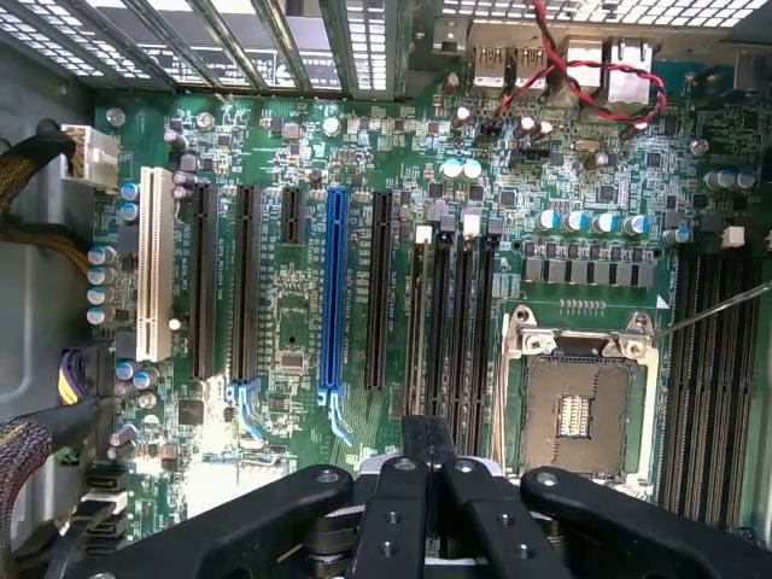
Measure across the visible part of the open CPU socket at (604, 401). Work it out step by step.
True span ≈ 6.4 cm
Endpoints: (521, 397), (654, 404)
Span in the image = √((654 − 521)² + (404 − 397)²) = 133 px
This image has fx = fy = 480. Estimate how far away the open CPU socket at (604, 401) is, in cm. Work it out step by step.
Distance from the camera = focal length × true span / span in the image = 480 × 6.4 / 133 = 23.1 cm
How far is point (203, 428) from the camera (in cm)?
22.3
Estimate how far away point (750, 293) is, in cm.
16.9
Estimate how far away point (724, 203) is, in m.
0.218
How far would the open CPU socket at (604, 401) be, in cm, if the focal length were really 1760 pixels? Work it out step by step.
Distance from the camera = focal length × true span / span in the image = 1760 × 6.4 / 133 = 84.7 cm
